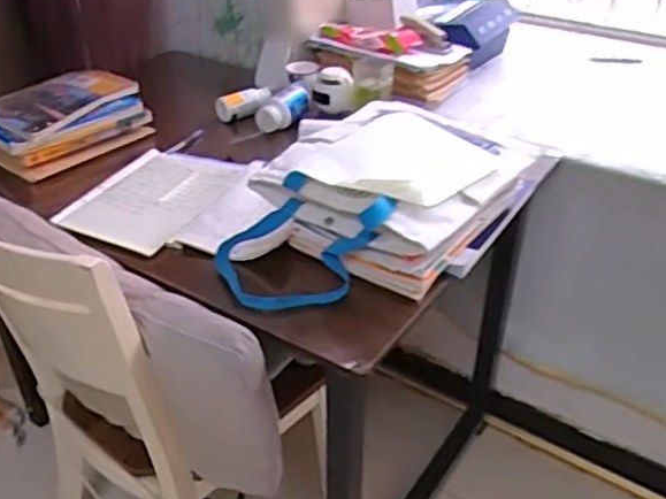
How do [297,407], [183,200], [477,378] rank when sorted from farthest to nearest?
1. [477,378]
2. [297,407]
3. [183,200]

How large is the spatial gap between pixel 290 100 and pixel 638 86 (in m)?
0.67

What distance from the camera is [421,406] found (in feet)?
5.11

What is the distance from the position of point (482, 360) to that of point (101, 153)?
2.870ft

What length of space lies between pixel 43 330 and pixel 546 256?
2.867 ft

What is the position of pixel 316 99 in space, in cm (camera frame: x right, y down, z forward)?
(-3.0, -27.6, 129.4)

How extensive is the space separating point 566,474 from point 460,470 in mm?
209

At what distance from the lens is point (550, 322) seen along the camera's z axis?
1394mm

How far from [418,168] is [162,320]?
37.8 cm

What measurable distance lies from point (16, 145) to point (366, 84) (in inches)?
24.03

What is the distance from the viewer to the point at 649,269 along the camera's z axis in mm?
1236

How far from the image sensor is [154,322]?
2.767 ft

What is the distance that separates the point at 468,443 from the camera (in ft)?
4.99

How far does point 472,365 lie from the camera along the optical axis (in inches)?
59.58

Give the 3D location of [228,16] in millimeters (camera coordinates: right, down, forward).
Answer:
(-224, -497, 1490)

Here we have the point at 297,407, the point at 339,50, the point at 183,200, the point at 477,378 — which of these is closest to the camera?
the point at 183,200

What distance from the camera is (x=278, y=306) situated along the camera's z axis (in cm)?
88.6

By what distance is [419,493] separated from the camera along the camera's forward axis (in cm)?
145.5

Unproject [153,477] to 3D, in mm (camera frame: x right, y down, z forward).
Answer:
(-282, 358, 1093)

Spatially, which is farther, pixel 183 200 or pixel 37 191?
pixel 37 191

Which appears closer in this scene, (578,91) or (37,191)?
(37,191)

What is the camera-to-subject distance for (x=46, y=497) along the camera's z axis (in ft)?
4.96

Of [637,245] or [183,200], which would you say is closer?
[183,200]
